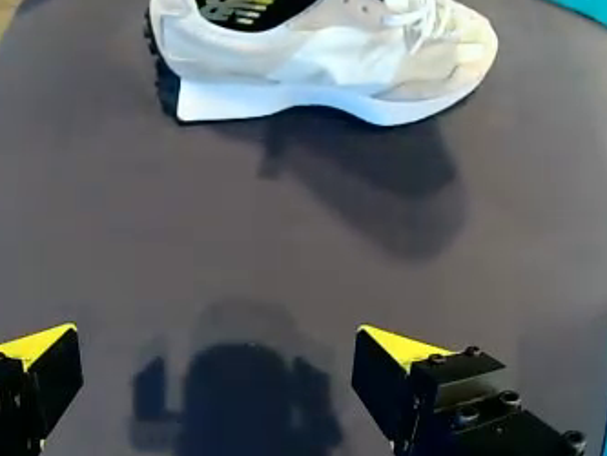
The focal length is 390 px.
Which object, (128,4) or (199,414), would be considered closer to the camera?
(199,414)

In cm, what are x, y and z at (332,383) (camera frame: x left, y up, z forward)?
(-2.3, -10.4, 24.2)

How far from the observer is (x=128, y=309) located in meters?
0.236

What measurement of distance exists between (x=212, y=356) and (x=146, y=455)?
86 mm

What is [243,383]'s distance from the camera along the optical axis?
0.235 meters

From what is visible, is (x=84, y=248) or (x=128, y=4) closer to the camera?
(x=84, y=248)

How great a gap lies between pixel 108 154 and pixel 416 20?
24.8cm

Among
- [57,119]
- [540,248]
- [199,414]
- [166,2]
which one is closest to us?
[166,2]

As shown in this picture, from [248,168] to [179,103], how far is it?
0.074 metres

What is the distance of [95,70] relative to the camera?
0.283 meters

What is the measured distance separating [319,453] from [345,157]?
0.212 meters

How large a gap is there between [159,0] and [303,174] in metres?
0.157

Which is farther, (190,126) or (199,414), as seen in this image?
(190,126)

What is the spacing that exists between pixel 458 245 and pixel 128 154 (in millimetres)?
262

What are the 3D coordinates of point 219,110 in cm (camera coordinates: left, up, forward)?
(6.1, 8.8, 27.2)

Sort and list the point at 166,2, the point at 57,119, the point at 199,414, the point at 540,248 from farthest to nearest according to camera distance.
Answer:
1. the point at 540,248
2. the point at 57,119
3. the point at 199,414
4. the point at 166,2

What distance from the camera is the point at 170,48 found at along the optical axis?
0.220m

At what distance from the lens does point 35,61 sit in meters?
0.278

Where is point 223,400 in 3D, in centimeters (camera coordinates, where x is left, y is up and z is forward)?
(4.7, -11.4, 23.0)

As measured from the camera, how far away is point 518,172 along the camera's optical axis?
1.001ft

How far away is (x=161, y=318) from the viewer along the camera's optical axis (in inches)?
9.37

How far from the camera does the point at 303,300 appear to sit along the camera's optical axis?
0.834ft

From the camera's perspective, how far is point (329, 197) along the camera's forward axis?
0.276 metres
